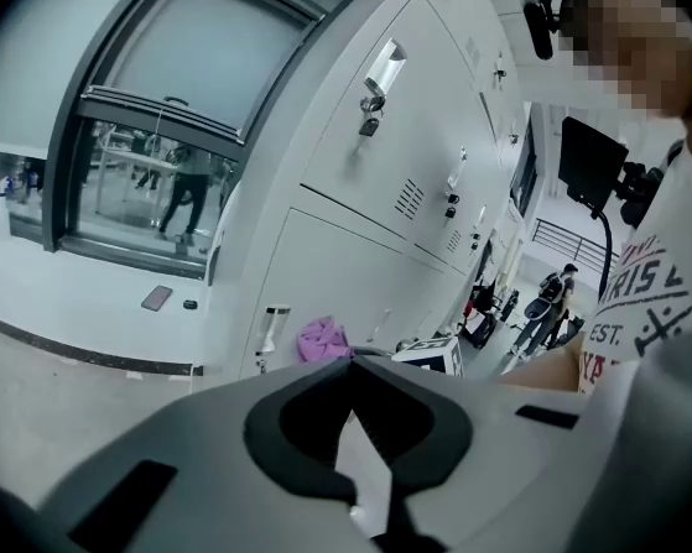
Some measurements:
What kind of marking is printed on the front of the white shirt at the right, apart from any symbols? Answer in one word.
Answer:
Lettering
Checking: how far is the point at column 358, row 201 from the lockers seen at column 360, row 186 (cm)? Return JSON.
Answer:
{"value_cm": 2.3}
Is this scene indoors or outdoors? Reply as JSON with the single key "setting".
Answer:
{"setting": "indoors"}
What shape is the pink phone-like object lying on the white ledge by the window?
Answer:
It is a flat rectangle.
